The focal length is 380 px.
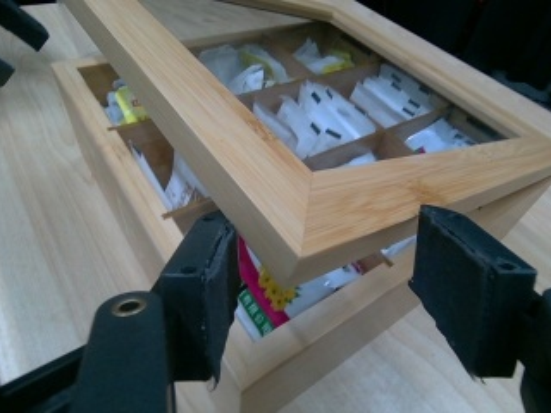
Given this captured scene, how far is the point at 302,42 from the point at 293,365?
0.266 m

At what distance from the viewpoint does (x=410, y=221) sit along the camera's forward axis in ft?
0.335

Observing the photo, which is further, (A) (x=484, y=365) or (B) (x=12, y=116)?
(B) (x=12, y=116)

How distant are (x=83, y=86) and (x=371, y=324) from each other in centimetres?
20.5

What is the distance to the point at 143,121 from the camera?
0.207 metres

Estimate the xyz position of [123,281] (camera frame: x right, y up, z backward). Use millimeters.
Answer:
(-88, -44, -222)

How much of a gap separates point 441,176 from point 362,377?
120 millimetres

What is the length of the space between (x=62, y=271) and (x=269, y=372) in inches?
6.23

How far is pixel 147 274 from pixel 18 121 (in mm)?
191

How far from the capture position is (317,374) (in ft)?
0.580

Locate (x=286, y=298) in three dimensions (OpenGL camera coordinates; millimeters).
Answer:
(5, -38, -153)

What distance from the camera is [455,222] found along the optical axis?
8.4 cm

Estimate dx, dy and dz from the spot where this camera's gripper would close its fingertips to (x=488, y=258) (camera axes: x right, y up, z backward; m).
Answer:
(0.025, -0.003, 0.044)

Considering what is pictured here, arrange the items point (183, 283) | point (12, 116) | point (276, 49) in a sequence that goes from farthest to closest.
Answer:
point (12, 116) → point (276, 49) → point (183, 283)

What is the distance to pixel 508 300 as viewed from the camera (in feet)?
0.213

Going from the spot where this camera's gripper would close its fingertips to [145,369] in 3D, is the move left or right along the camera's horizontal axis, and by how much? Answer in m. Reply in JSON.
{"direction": "left", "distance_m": 0.033}

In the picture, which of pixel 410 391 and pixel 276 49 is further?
pixel 276 49

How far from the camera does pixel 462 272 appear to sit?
2.89 inches

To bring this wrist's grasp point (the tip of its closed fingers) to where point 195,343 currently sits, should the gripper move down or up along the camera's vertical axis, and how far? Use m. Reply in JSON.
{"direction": "down", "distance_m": 0.019}

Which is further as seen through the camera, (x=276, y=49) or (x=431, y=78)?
(x=276, y=49)

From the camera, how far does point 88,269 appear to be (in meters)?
0.225

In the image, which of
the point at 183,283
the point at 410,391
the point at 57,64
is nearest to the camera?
the point at 183,283

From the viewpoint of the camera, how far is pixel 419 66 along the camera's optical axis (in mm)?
266

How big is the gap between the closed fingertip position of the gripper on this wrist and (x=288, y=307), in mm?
53

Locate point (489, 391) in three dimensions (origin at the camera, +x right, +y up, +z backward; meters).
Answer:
(0.118, -0.102, -0.199)

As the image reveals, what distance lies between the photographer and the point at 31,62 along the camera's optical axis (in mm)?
367
